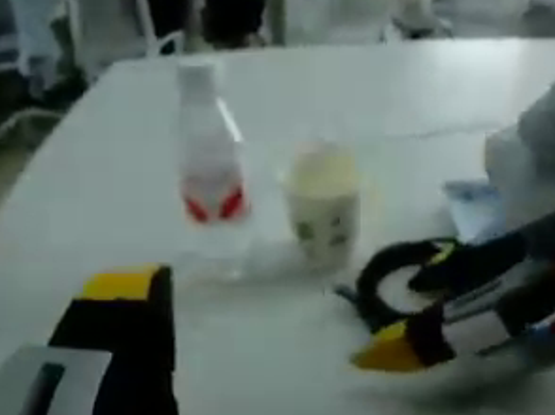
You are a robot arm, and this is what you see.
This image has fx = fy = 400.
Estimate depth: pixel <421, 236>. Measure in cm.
approximately 35 centimeters

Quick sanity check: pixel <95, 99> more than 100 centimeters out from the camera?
no

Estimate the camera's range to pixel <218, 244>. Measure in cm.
approximately 32 centimeters

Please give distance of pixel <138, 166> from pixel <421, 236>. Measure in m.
approximately 0.35 meters

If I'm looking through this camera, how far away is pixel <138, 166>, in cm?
approximately 50 centimeters

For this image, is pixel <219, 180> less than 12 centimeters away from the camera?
no

